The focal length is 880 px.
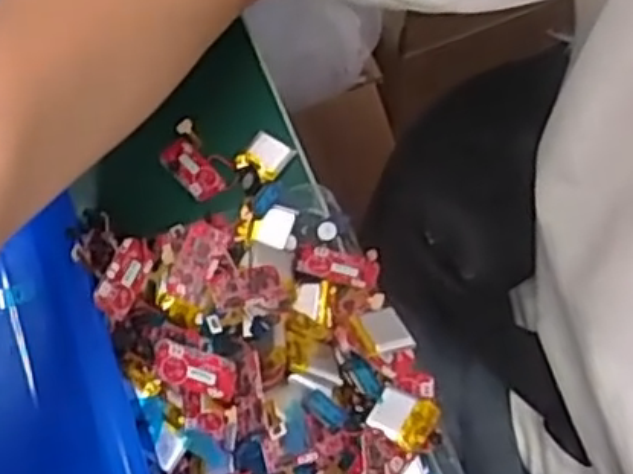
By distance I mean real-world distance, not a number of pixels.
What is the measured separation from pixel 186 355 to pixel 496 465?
0.24 metres

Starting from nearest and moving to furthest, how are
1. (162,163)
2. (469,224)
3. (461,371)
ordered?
(162,163) → (469,224) → (461,371)

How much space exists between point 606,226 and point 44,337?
20.5 cm

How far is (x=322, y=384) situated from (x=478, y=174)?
7.21 inches

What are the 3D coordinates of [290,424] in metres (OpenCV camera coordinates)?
(-0.009, 0.062, 0.297)

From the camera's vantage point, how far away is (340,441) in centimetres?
30.0

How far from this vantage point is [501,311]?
44.8 centimetres

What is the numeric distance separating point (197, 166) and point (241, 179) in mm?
21

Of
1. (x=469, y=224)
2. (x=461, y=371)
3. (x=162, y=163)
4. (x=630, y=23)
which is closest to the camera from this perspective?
(x=630, y=23)

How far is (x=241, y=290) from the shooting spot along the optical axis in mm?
322

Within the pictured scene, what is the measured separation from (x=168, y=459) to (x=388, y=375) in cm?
8.4

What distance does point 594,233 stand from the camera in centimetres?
32.7

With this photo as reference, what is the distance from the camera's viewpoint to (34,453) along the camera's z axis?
0.31 meters

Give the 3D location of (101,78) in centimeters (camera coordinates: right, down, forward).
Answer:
(-6.4, -4.7, 25.7)

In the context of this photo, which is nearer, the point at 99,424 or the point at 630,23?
the point at 630,23

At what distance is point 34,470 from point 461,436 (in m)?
0.27

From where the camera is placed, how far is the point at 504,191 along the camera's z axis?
45.0 centimetres

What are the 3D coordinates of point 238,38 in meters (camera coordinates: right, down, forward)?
(-0.032, -0.082, 0.362)

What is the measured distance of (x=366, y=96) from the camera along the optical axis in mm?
878

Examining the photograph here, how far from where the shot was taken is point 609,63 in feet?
0.96

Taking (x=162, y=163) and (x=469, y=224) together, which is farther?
(x=469, y=224)

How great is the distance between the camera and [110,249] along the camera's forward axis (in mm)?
313
